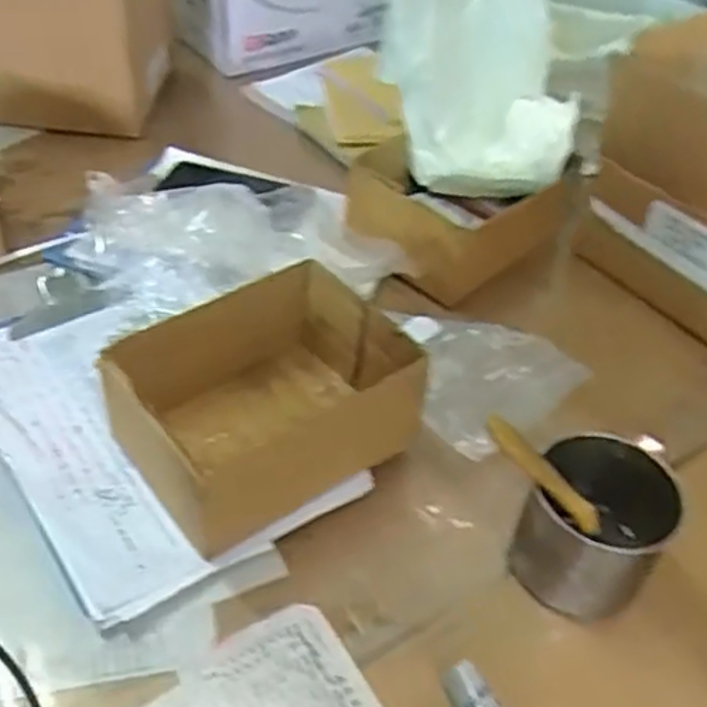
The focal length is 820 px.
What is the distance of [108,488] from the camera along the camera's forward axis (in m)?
0.581

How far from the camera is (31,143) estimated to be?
3.147 feet

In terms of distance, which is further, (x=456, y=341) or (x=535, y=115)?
(x=535, y=115)

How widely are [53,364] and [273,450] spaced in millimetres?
243

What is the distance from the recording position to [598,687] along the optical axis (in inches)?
20.28

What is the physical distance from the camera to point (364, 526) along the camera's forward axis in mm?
586

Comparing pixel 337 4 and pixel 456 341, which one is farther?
pixel 337 4

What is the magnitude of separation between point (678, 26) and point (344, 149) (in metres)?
0.362

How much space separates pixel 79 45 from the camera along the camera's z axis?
104.9 cm

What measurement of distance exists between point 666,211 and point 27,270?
1.967 ft

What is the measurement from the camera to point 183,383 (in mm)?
635

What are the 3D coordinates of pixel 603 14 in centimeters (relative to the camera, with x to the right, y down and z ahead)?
(26.9, -36.8, 92.6)

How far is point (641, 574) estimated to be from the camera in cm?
53.2

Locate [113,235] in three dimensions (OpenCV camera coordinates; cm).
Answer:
(-21.9, -10.8, 73.3)

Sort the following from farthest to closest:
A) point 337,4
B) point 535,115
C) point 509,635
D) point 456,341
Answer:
point 337,4 → point 535,115 → point 456,341 → point 509,635

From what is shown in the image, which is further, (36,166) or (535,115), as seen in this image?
(36,166)

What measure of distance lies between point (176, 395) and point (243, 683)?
0.234 meters

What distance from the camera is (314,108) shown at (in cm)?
107.0

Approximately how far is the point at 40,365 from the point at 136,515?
18.4 centimetres

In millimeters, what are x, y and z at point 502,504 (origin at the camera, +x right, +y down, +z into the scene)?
(107, 109, 597)

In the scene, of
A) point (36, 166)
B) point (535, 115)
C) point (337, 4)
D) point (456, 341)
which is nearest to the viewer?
point (456, 341)

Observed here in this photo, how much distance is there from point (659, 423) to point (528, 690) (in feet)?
0.858

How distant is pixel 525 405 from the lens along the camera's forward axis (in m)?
0.647
